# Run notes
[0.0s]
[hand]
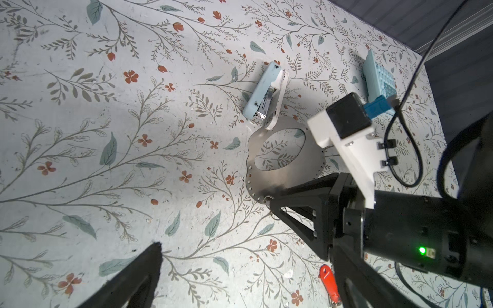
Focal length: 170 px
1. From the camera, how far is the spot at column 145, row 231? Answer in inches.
approximately 7.4 inches
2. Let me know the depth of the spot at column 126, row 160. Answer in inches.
approximately 7.7 inches
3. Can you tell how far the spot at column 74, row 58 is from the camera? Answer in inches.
approximately 7.8 inches
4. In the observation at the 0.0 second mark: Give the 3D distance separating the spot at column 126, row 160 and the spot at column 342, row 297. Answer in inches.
approximately 8.8 inches
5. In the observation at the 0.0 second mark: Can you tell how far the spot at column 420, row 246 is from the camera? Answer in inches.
approximately 5.4 inches
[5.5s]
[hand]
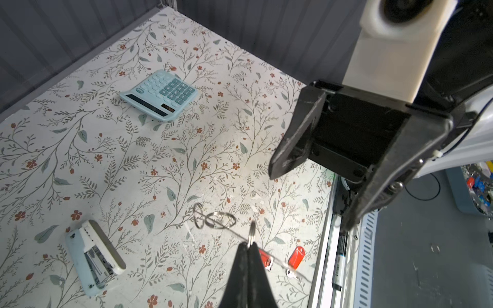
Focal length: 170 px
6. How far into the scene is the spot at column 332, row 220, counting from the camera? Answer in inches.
approximately 16.8 inches
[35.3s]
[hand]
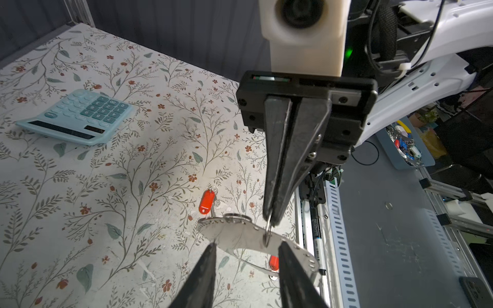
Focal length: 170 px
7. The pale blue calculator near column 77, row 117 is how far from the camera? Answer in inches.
approximately 13.6 inches
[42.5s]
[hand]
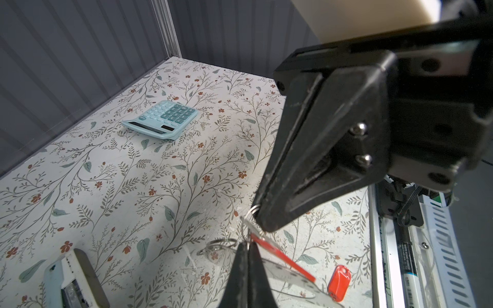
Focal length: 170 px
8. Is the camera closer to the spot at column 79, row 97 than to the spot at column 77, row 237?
nope
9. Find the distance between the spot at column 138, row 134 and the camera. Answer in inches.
approximately 17.1 inches
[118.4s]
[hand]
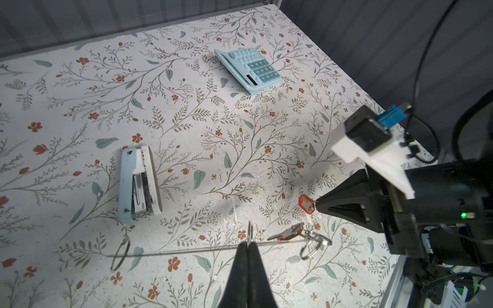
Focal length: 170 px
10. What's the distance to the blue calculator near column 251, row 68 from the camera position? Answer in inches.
approximately 16.4 inches
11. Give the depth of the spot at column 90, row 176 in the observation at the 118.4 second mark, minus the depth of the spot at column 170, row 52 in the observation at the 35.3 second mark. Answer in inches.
-13.9 inches
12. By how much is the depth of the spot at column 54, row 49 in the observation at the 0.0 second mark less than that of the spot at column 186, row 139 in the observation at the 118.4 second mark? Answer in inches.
5.2 inches
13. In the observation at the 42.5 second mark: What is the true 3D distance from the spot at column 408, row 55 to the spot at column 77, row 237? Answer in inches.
approximately 17.7 inches
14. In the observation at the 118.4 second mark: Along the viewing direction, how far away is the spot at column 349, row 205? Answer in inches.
approximately 9.7 inches
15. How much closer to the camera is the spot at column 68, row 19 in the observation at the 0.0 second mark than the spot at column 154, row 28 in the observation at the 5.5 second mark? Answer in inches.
13.2 inches
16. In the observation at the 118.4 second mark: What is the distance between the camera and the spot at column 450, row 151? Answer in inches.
approximately 20.0 inches
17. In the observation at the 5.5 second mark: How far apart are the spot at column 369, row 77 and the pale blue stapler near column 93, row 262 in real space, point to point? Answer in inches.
approximately 17.0 inches
